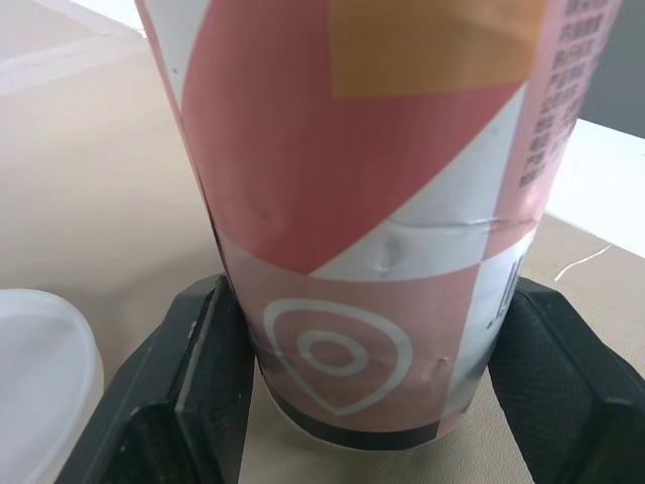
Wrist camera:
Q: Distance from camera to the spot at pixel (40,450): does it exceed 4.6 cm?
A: Yes.
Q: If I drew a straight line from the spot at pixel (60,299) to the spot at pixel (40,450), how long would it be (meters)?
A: ~0.040 m.
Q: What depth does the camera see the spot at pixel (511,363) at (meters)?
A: ~0.075 m.
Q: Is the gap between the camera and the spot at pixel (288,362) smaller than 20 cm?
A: Yes.
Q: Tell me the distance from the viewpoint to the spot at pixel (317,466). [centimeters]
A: ~8.1 cm.
